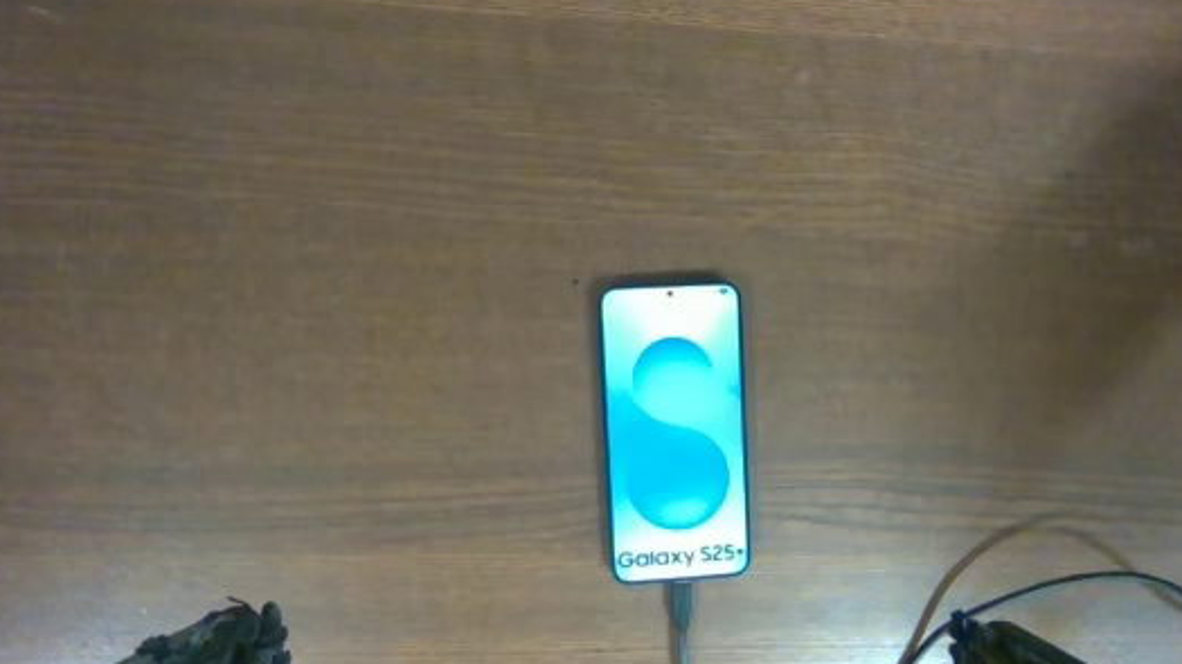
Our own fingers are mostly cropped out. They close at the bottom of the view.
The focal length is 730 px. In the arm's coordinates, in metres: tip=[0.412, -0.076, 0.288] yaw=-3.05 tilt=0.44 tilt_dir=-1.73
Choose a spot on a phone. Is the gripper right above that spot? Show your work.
Phone: pixel (674, 419)
Where the gripper would land: (565, 439)
Offset right in the image: about 0.057 m
Offset up in the image: about 0.011 m
Image right, in the arm's axes = (cos(yaw), sin(yaw)) = (cos(-3.05), sin(-3.05)) = (-0.996, -0.091)
Image up, in the arm's axes = (-sin(yaw), cos(yaw)) = (0.091, -0.996)
Move = offset right * image right + offset up * image up = 0.057 * (-0.996, -0.091) + 0.011 * (0.091, -0.996) = (-0.056, -0.016) m
Goal = tip + move = (0.412, -0.076) + (-0.056, -0.016) = (0.356, -0.092) m
Length of the move = sqrt((-0.056)^2 + (-0.016)^2) = 0.058 m
Lined up (within 0.02 m)? 0.058 >= 0.02, so no
